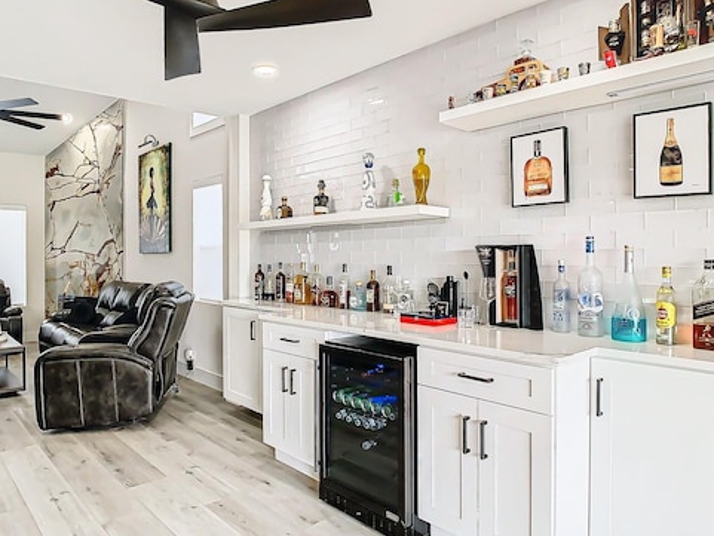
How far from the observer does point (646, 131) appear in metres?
2.29

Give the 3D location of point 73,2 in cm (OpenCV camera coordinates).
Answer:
(-143, -134, 259)

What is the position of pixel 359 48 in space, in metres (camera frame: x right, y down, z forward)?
(0.02, -1.35, 3.19)

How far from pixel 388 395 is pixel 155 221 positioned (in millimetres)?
4499

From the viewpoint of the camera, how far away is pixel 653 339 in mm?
2241

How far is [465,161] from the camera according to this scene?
3.00 meters

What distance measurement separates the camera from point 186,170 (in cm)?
552

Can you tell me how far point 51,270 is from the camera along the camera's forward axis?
8.33 meters

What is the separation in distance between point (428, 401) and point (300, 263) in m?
2.14

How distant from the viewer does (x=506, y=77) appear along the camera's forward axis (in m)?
2.57

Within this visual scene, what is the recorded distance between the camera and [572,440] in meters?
1.98

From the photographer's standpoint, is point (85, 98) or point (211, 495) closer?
point (211, 495)

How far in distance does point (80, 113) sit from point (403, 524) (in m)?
6.88

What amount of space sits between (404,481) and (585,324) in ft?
3.57

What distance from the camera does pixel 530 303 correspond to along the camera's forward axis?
2.61 m

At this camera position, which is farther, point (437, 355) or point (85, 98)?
point (85, 98)

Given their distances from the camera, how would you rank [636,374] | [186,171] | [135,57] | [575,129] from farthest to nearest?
[186,171] → [135,57] → [575,129] → [636,374]

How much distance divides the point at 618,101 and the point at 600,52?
24cm

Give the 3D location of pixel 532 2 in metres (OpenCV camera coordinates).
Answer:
(0.88, -1.33, 2.63)

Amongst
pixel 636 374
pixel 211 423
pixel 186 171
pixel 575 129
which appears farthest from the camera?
pixel 186 171

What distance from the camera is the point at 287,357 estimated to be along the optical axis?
3052 mm

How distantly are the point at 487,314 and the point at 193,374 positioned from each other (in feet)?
12.3

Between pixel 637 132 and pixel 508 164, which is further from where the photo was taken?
pixel 508 164
